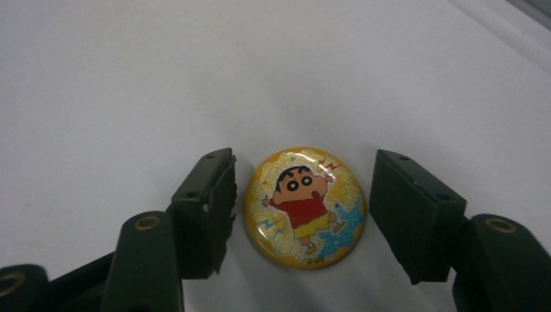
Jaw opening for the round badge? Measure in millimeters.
44 mm
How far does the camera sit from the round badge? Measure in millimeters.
102 mm
